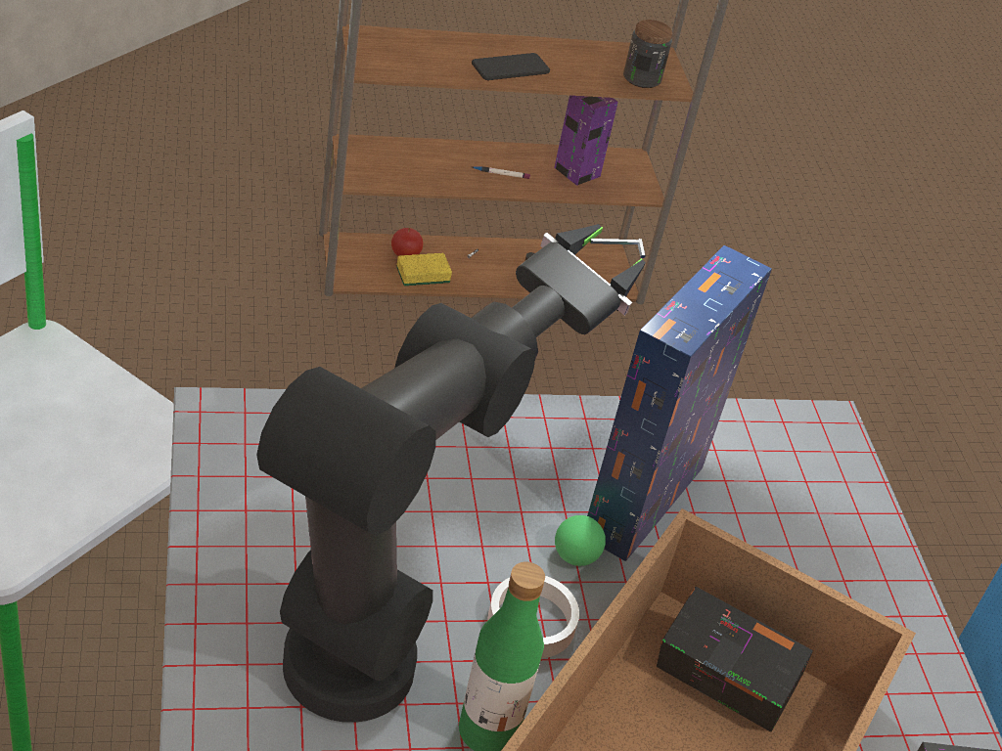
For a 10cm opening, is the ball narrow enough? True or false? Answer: true
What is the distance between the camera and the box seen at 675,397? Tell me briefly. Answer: The z-distance from the camera to the box seen at 675,397 is 146cm.
